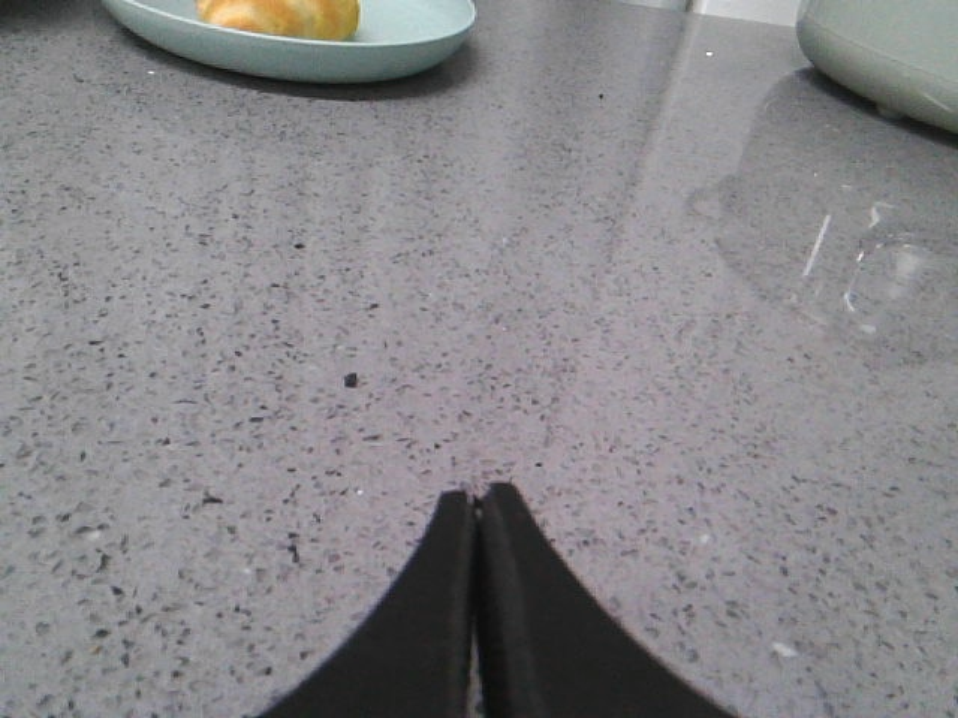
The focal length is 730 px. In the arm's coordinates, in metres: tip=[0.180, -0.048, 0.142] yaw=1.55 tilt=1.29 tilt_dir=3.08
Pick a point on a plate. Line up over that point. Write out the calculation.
Plate: pixel (383, 44)
Going straight down, the gripper lands at: (465, 669)
Offset right in the picture ~ -0.042 m
Offset up in the picture ~ 0.293 m
Picture right, in the arm's axes = (cos(yaw), sin(yaw)) = (cos(1.55), sin(1.55)) = (0.021, 1.000)
Picture up, in the arm's axes = (-sin(yaw), cos(yaw)) = (-1.000, 0.021)
Move = offset right * picture right + offset up * picture up = -0.042 * (0.021, 1.000) + 0.293 * (-1.000, 0.021) = (-0.294, -0.036) m
Goal = tip + move = (0.180, -0.048) + (-0.294, -0.036) = (-0.114, -0.084) m
Length of the move = sqrt((-0.294)**2 + (-0.036)**2) = 0.296 m
Already lined up (within 0.02 m)? 0.296 >= 0.02, so no
